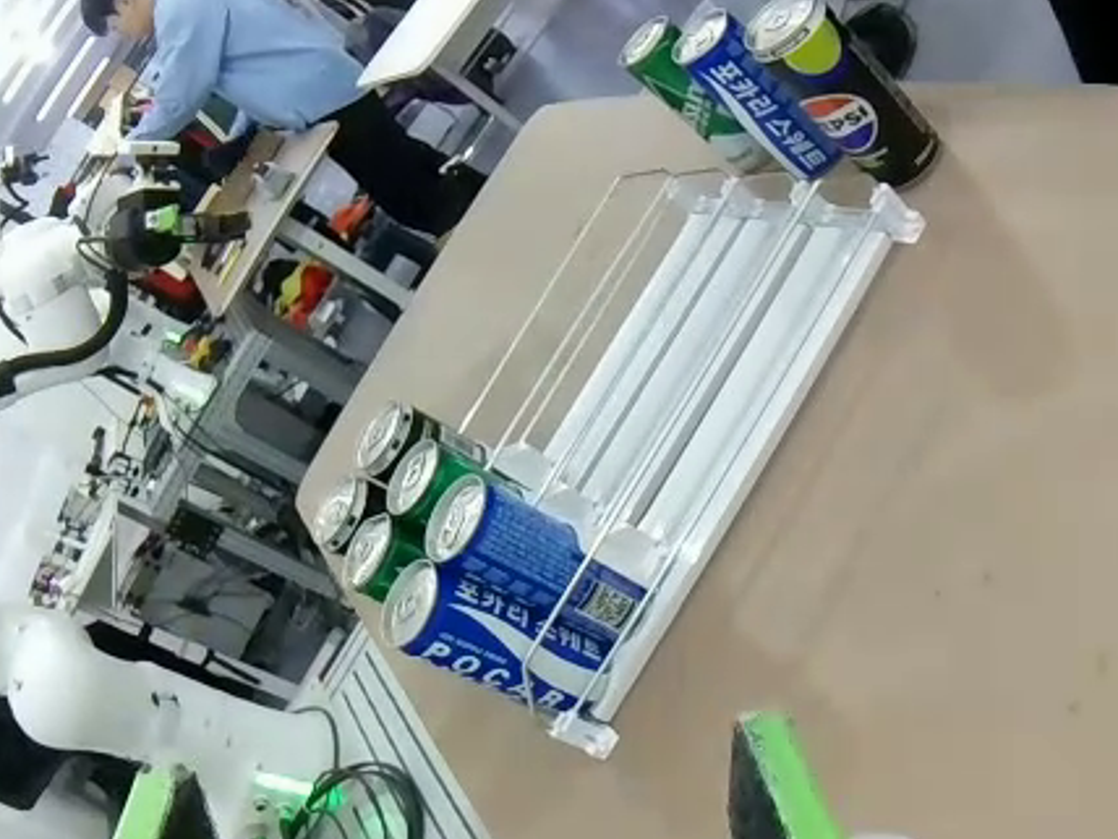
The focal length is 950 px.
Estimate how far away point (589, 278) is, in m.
0.832
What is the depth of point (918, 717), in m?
0.406
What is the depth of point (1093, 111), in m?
0.460
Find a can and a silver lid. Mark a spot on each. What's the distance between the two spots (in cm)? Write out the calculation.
Can: pixel (845, 90), depth ≈ 50.8 cm
Silver lid: pixel (411, 599), depth ≈ 51.4 cm
Difference across the image ≈ 38.7 cm
Depth difference = 51.4 - 50.8 = 0.6 cm
Total distance = √(difference across the image² + depth difference²) = √(38.7² + 0.6²) = 38.7 cm
